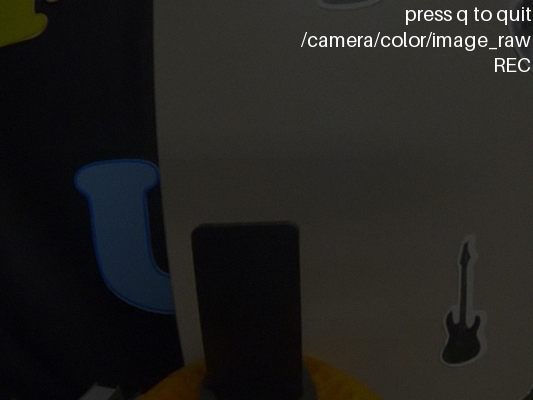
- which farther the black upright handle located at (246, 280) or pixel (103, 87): pixel (103, 87)
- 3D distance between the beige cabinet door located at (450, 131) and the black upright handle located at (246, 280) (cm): 9.0
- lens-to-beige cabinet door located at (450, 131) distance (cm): 12.9
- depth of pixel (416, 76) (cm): 12.8
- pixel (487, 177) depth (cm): 13.0
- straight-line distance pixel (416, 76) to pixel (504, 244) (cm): 7.8
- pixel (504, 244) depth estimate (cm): 13.2
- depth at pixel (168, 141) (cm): 13.7
